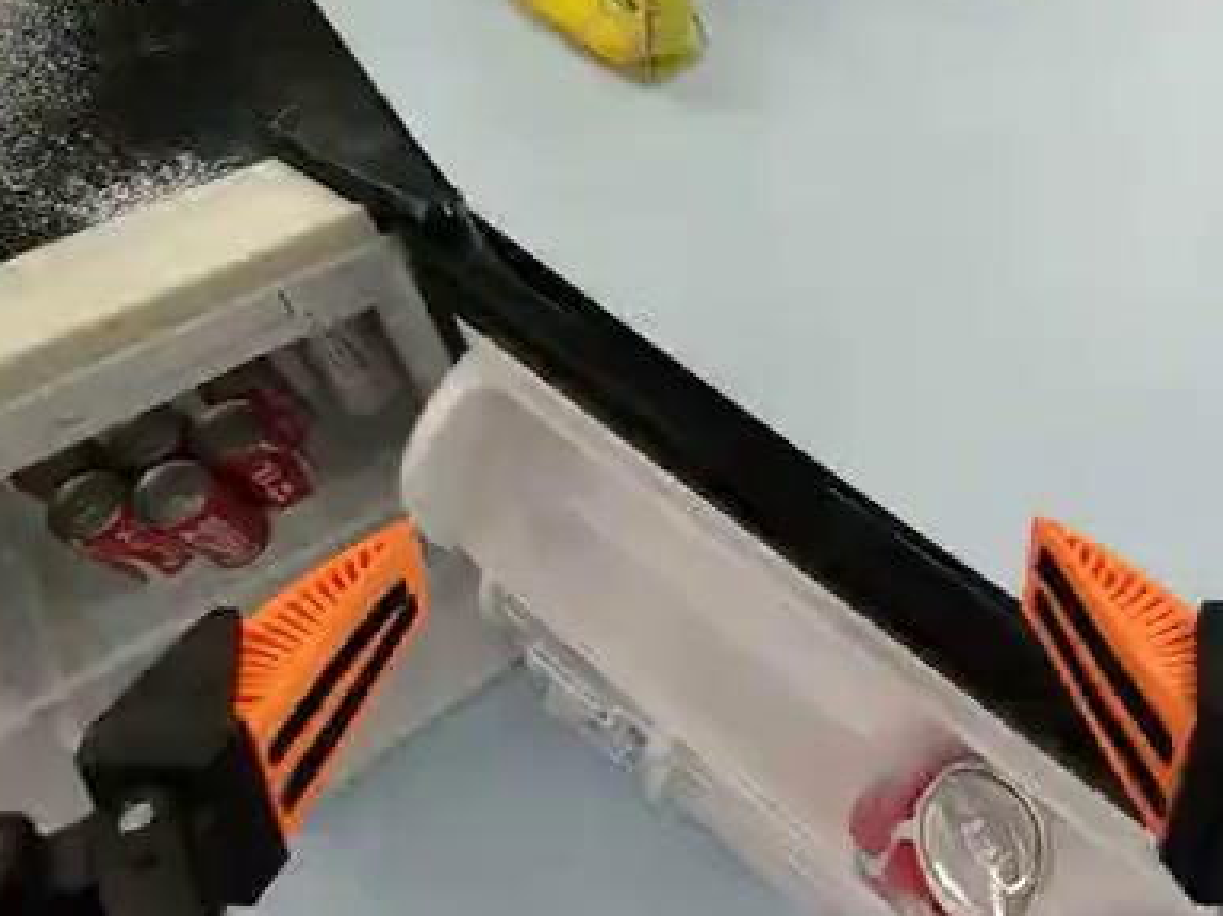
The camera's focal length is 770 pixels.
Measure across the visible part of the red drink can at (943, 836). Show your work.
True size ≈ 8.4 cm
Edge pixels: (860, 800), (1041, 879)
Apparent size = √((1041 - 860)² + (879 - 800)²) = 197 px
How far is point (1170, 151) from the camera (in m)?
1.575
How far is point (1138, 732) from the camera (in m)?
0.133
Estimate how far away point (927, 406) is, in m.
1.221
